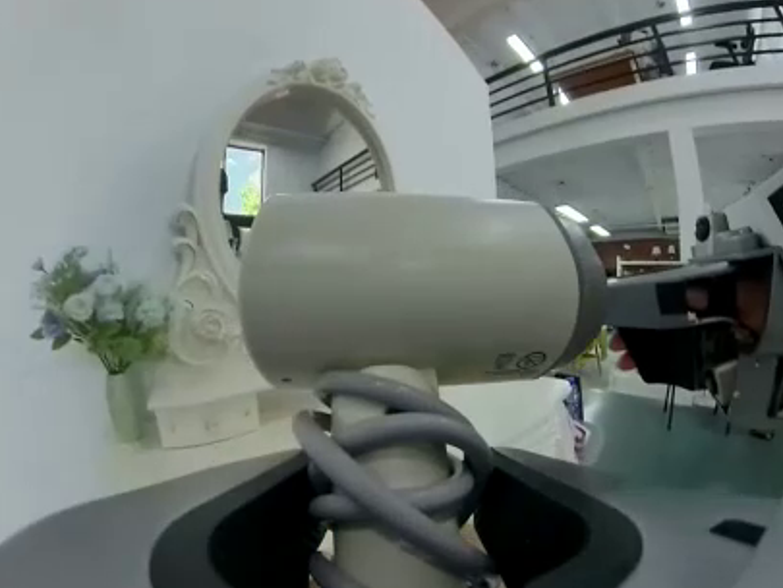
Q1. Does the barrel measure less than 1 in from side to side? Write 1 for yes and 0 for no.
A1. 0

